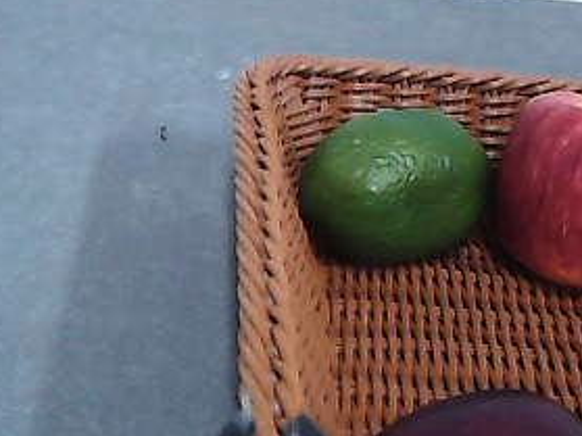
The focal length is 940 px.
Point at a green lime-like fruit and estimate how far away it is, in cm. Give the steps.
Position in the image: (393, 184)
Endpoints: (301, 186), (487, 186)
Size in pixels = 487 − 301 = 186 px
Actual size ≈ 7.0 cm
Depth = focal length × actual size / size in pixels = 940 × 7.0 / 186 = 35.4 cm
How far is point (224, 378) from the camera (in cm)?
31.9
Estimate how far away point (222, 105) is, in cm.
50.7
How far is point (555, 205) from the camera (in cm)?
33.8
